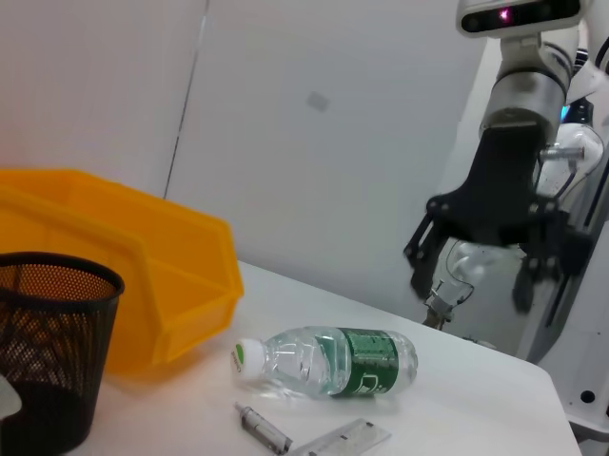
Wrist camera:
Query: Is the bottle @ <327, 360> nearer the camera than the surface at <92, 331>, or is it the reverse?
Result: the surface at <92, 331>
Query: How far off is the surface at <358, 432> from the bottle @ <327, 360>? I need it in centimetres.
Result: 6.3cm
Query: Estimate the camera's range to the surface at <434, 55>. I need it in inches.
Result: 31.7in
